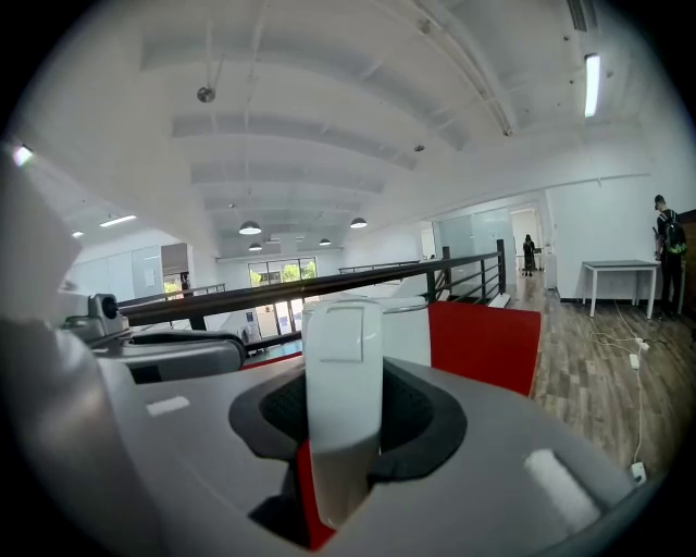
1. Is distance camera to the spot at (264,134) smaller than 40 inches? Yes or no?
No.
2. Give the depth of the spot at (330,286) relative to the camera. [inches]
30 inches.
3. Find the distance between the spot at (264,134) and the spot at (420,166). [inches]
152 inches.
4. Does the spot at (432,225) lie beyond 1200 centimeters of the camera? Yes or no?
No.
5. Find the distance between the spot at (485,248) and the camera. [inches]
170 inches.
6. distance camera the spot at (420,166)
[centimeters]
385 centimeters.
